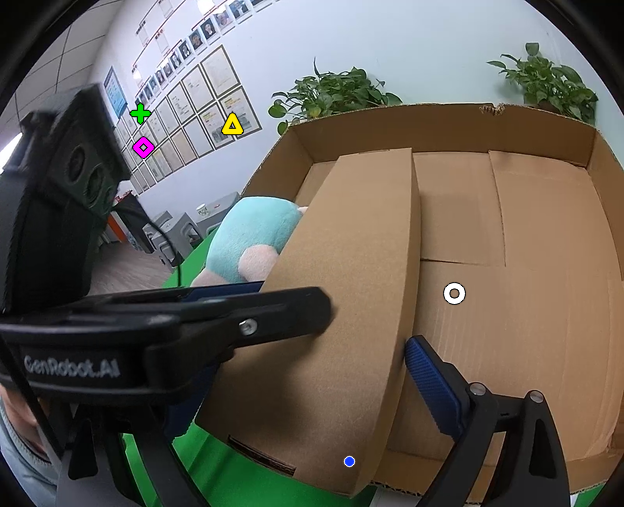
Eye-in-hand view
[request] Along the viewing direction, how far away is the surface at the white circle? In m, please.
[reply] 0.16
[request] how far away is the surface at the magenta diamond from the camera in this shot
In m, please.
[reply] 1.92
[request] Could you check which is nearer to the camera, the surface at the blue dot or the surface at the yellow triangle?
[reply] surface at the blue dot
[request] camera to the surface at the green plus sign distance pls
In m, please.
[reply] 1.57
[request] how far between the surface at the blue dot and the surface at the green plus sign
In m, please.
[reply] 2.87
